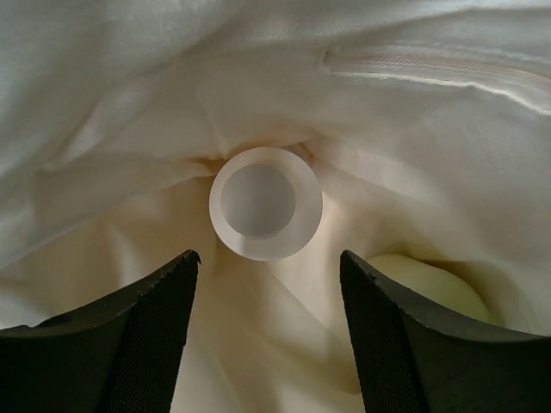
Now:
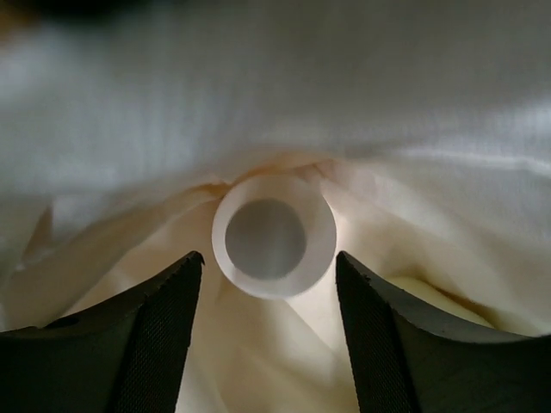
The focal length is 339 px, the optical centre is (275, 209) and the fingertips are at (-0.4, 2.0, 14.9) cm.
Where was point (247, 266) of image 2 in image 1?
[241, 227]
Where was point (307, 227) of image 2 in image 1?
[297, 195]
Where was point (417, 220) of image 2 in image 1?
[403, 192]
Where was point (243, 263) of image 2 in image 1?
[238, 225]
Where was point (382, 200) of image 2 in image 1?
[370, 174]
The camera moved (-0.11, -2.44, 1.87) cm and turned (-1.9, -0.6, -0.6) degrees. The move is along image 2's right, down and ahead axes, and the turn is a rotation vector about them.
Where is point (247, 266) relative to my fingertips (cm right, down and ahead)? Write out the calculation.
In image 1: (241, 227)
Lens distortion: small
Without the rotation = (241, 227) rotated by (1.9, 0.6, 0.6) degrees = (244, 215)
Parallax in y = 215 − 266 = -51 px
Pixels from centre = 215 − 209 = 6 px
Depth = (focal length × move down − pixels from centre × move ahead) ÷ parallax = (339 × (-2.44) − 6 × 1.87) ÷ (-51) = (-827.16 − 11.22) ÷ (-51) = -838.38 ÷ (-51) = 16.4 cm
Right of the camera = (x − centre x) × depth ÷ focal length = (247 − 275) × 16.4 ÷ 339 = -1.4 cm
Down from the camera = (y − centre y) × depth ÷ focal length = (266 − 209) × 16.4 ÷ 339 = 2.8 cm
From the fingertips = (right, down, depth) − fingertips = (-1.4, 2.8, 16.4) − (-0.4, 2.0, 14.9) = (-1.0, 0.8, 1.5) cm
Between the fingers? maybe
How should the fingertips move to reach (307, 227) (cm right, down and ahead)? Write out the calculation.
In image 1: (297, 195)
Lens distortion: small
Without the rotation = (297, 195) rotated by (1.9, 0.6, 0.6) degrees = (301, 184)
Parallax in y = 184 − 227 = -43 px
Pixels from centre = 184 − 209 = -25 px
Depth = (focal length × move down − pixels from centre × move ahead) ÷ parallax = (339 × (-2.44) − (-25) × 1.87) ÷ (-43) = (-827.16 − (-46.75)) ÷ (-43) = -780.41 ÷ (-43) = 18.1 cm
Right of the camera = (x − centre x) × depth ÷ focal length = (307 − 275) × 18.1 ÷ 339 = 1.7 cm
Down from the camera = (y − centre y) × depth ÷ focal length = (227 − 209) × 18.1 ÷ 339 = 1.0 cm
From the fingertips = (right, down, depth) − fingertips = (1.7, 1.0, 18.1) − (-0.4, 2.0, 14.9) = (2.1, -1.0, 3.2) cm
Between the fingers? no
